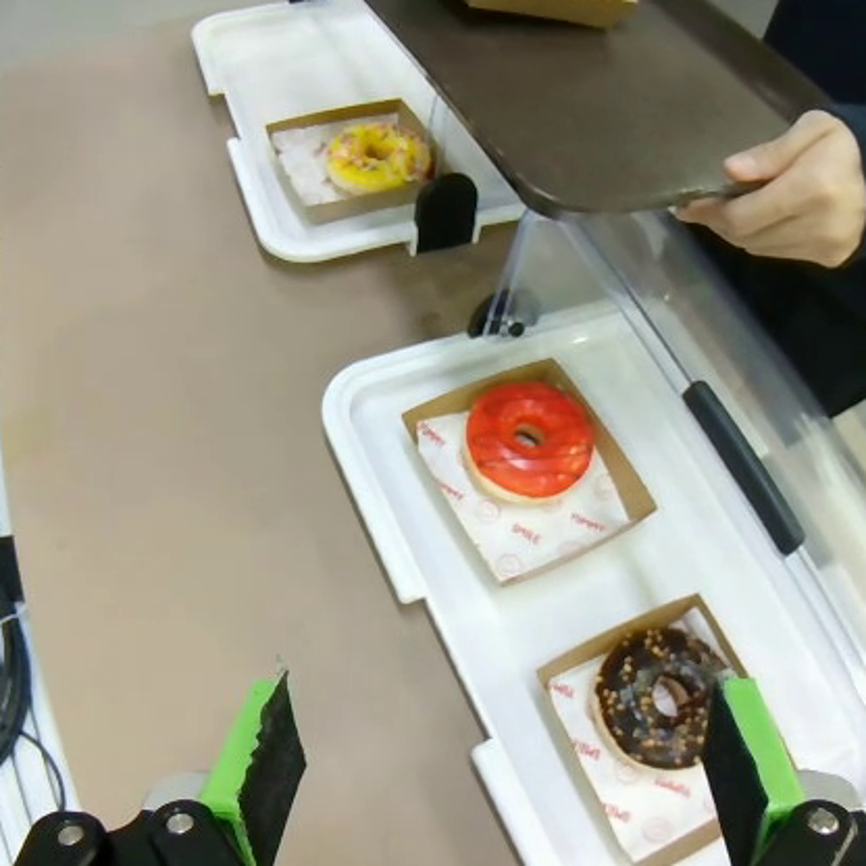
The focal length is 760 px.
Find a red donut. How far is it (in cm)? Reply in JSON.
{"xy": [529, 434], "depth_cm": 52.3}
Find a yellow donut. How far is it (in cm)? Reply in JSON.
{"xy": [371, 157], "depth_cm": 64.3}
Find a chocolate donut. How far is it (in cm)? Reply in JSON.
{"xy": [667, 658], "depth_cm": 45.6}
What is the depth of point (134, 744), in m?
0.42
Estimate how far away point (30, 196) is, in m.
0.60
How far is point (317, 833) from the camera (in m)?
0.41
